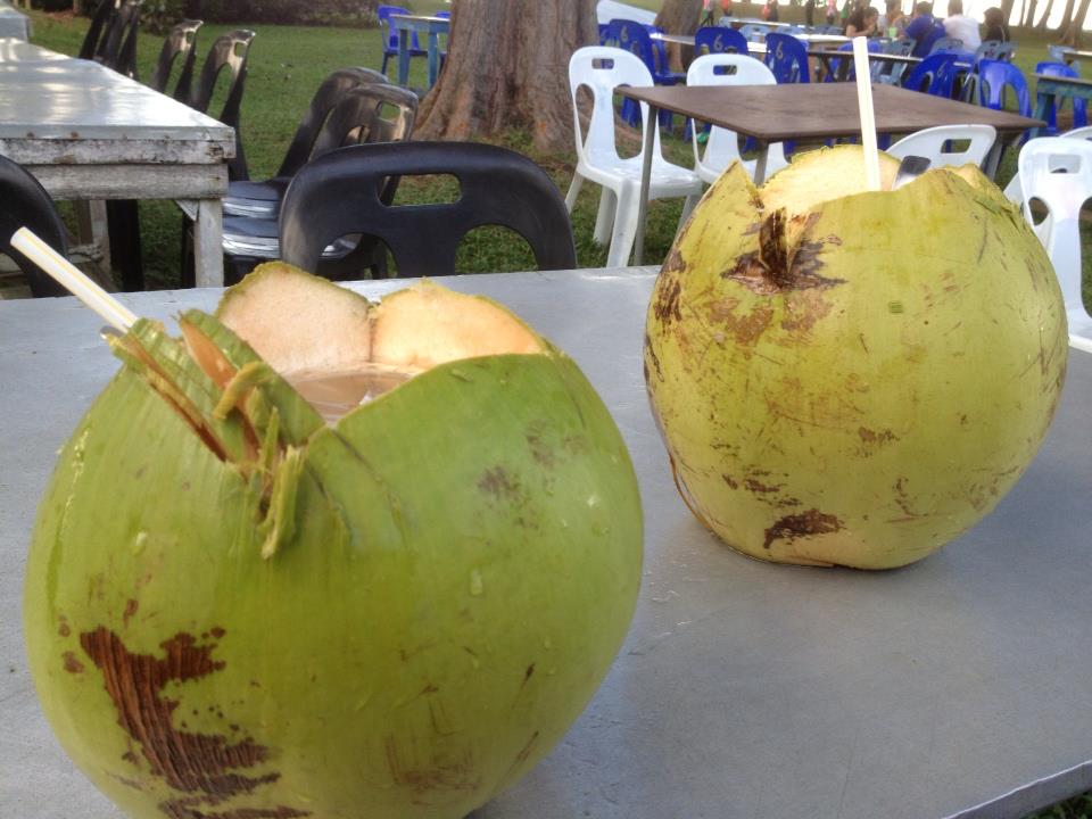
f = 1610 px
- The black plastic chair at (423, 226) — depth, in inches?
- 90.4 inches
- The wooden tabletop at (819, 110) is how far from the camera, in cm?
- 474.1 centimetres
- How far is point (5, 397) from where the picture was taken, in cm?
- 163.6 centimetres
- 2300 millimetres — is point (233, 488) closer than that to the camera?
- yes
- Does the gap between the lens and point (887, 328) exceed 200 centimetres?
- no
